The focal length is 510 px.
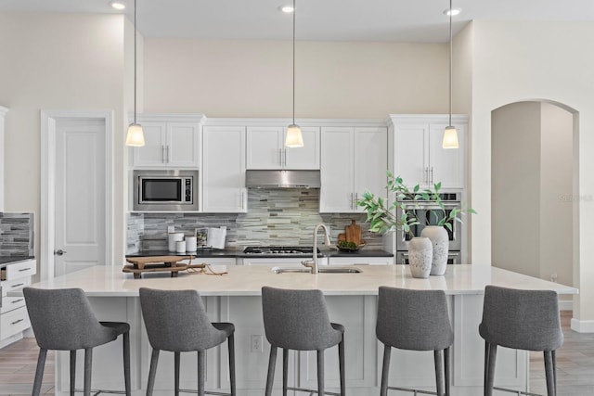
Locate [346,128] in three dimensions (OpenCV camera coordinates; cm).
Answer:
(54, -76, 557)

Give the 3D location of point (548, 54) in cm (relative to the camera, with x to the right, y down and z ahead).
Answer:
(264, -151, 534)

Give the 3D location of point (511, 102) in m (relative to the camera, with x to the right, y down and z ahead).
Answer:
(2.26, -1.00, 5.36)

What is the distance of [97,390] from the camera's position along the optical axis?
3307 millimetres

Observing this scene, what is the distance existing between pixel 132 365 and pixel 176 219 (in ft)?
8.96

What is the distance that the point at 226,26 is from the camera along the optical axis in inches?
216

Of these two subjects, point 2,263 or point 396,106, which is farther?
point 396,106

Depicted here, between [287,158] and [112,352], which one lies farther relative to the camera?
[287,158]

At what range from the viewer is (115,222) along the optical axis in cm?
516

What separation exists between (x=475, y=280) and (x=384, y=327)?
0.84 meters

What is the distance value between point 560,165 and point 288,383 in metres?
4.75

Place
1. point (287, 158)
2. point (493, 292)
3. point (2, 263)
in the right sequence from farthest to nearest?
point (287, 158) > point (2, 263) > point (493, 292)

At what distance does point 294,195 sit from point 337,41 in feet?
6.13

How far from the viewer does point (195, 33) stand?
18.8ft

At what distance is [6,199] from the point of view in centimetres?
512

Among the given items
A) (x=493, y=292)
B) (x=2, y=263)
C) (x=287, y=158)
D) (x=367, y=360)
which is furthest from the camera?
(x=287, y=158)

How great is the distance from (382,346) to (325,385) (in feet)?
1.50

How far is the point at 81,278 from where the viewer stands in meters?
3.38

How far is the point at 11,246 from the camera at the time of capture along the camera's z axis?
513 cm

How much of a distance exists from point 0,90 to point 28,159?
743mm

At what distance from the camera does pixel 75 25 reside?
5156 mm

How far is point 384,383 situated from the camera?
2.87 meters

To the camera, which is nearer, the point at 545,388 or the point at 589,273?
the point at 545,388
